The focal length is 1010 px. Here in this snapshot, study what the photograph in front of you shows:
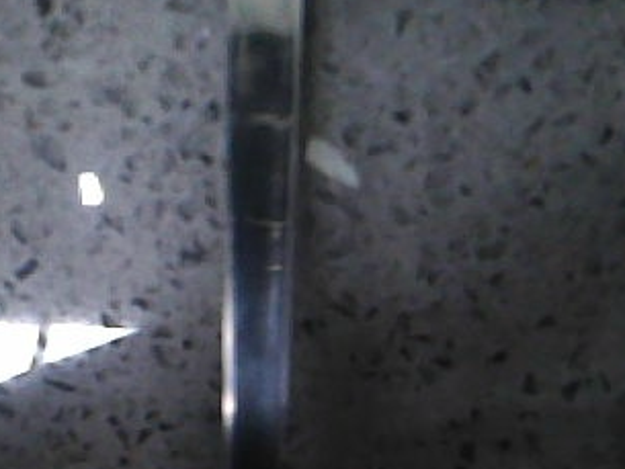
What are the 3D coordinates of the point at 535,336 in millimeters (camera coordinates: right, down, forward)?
(26, 12, 121)

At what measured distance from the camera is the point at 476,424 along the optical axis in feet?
0.400

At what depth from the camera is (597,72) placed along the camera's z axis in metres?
0.118

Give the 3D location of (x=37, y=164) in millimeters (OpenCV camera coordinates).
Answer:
(-32, -8, 116)

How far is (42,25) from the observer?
4.48 inches

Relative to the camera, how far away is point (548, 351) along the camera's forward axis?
0.121 m

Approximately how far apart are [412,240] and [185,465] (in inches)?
1.52

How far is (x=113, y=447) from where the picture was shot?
120mm

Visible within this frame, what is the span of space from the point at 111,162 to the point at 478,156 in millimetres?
42

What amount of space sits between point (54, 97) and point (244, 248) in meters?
0.028

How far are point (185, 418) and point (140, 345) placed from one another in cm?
1.1

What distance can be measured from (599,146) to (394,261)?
2.6cm

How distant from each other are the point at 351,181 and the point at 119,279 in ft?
0.097

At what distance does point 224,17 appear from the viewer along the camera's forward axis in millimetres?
115

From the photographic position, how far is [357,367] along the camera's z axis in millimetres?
120

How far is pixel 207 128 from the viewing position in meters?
0.116

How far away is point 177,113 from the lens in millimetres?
116

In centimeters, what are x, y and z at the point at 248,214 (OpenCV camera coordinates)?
(-0.7, -0.2, 11.6)
